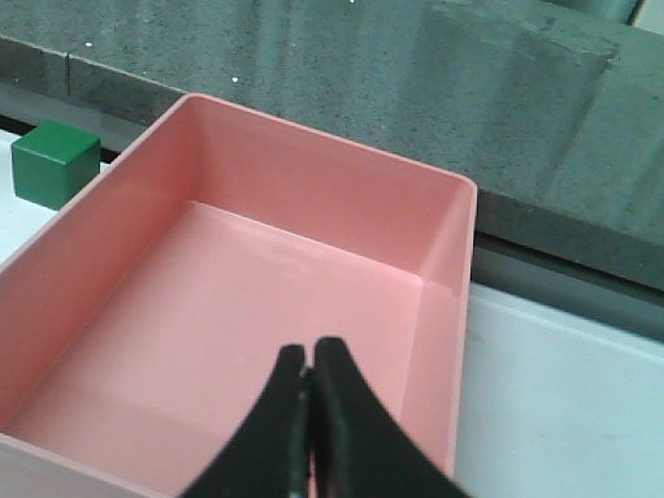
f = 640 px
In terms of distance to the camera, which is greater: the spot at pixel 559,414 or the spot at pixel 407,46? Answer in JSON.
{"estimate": "spot at pixel 407,46"}
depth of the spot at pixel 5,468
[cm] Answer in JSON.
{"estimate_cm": 26.8}
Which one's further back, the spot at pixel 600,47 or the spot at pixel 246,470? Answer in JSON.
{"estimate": "spot at pixel 600,47"}
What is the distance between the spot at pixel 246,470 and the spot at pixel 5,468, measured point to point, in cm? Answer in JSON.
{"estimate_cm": 23.9}
